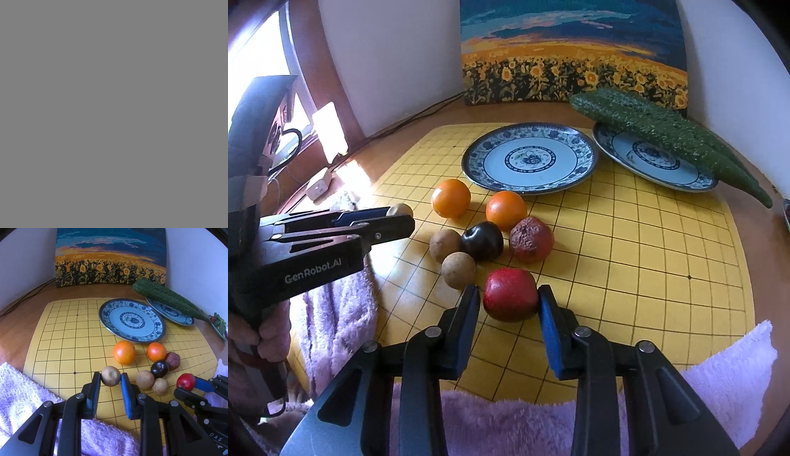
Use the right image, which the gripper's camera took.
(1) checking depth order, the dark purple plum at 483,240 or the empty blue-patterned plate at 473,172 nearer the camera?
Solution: The dark purple plum
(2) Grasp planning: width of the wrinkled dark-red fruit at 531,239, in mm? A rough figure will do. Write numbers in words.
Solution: Twenty-eight millimetres
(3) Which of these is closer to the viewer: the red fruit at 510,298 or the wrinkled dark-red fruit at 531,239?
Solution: The red fruit
